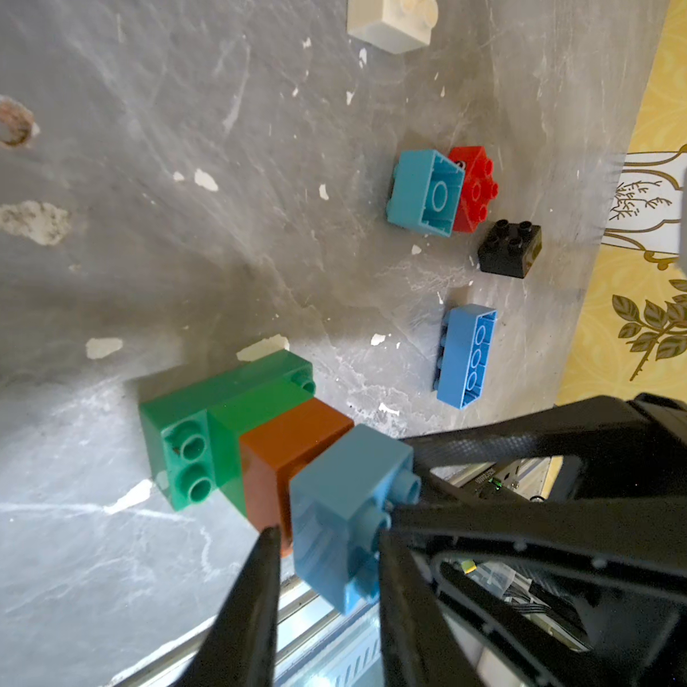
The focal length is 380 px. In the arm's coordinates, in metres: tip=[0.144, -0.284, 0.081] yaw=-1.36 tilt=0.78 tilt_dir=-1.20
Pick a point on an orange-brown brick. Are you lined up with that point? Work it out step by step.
Orange-brown brick: at (279, 447)
Going straight down, the gripper lands at: (319, 547)
Error right in the image ≈ 0.007 m, after correcting for the viewing angle (in raw pixels, the point is left of the landing spot)
Error up in the image ≈ 0.013 m
Image right, in the arm's axes = (cos(yaw), sin(yaw)) = (cos(-1.36), sin(-1.36)) = (0.209, -0.978)
Image up, in the arm's axes = (-sin(yaw), cos(yaw)) = (0.978, 0.209)
Move = error right × image right + error up × image up = 0.007 × (0.209, -0.978) + 0.013 × (0.978, 0.209) = (0.014, -0.004) m
New position = tip + move = (0.144, -0.284) + (0.014, -0.004) = (0.158, -0.288) m
Length of the move = √(0.014² + (-0.004)²) = 0.015 m
Lined up (within 0.02 m)? 0.015 < 0.02, so yes
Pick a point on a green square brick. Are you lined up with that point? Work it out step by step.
Green square brick: at (176, 413)
Going straight down, the gripper lands at: (319, 547)
Error right in the image ≈ -0.008 m
Error up in the image ≈ 0.014 m
Image right, in the arm's axes = (cos(yaw), sin(yaw)) = (cos(-1.36), sin(-1.36)) = (0.209, -0.978)
Image up, in the arm's axes = (-sin(yaw), cos(yaw)) = (0.978, 0.209)
Move = error right × image right + error up × image up = -0.008 × (0.209, -0.978) + 0.014 × (0.978, 0.209) = (0.012, 0.011) m
New position = tip + move = (0.144, -0.284) + (0.012, 0.011) = (0.156, -0.273) m
Length of the move = √(0.012² + 0.011²) = 0.016 m
Lined up (within 0.02 m)? 0.016 < 0.02, so yes
